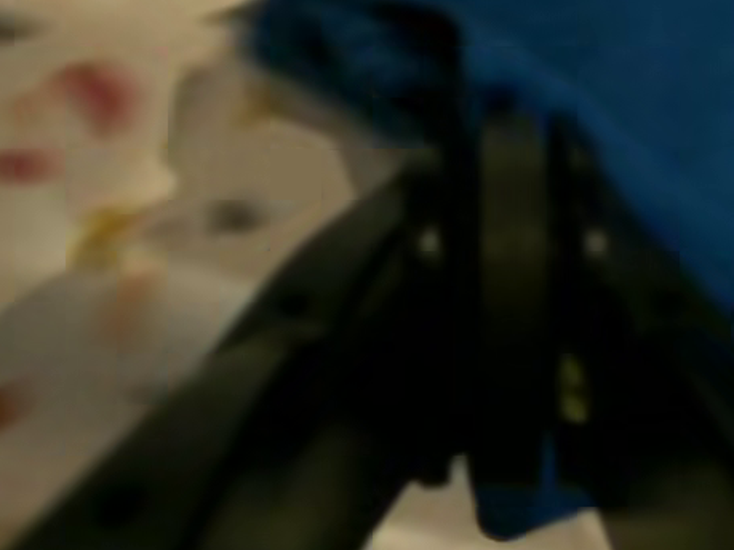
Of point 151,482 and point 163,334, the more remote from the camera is point 163,334.
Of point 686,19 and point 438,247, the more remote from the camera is point 686,19.
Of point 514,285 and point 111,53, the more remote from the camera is point 111,53.
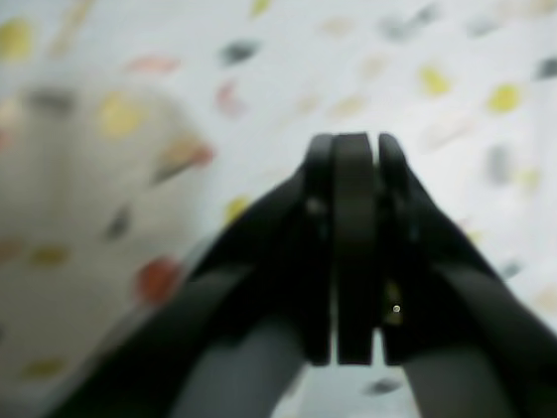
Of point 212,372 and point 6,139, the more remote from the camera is point 6,139.
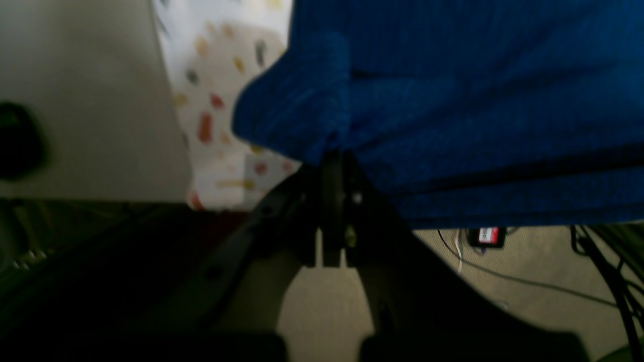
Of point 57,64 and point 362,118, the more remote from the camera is point 57,64.
